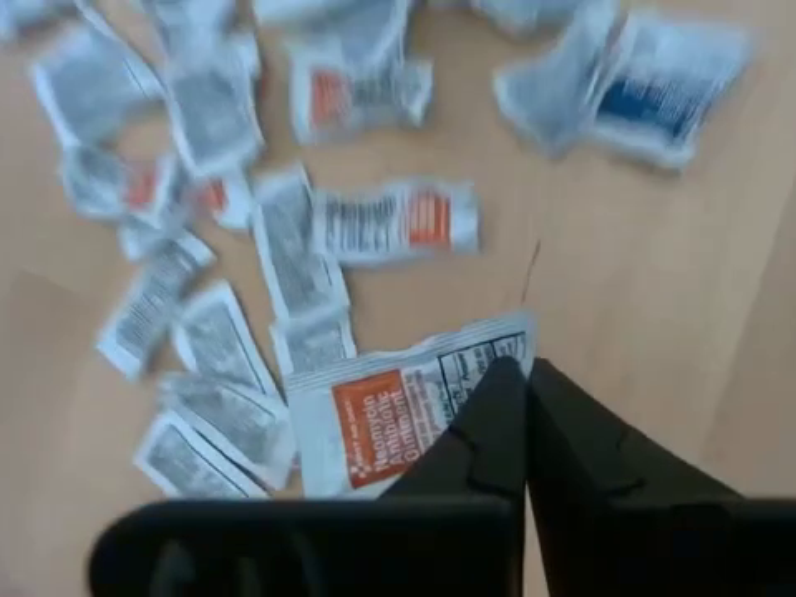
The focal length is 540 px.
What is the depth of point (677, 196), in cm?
18.6
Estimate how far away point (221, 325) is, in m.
0.209
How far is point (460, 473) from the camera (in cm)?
6.1
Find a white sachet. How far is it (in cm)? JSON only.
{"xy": [237, 417], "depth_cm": 20.6}
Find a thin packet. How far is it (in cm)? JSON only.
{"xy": [412, 221], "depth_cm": 19.9}
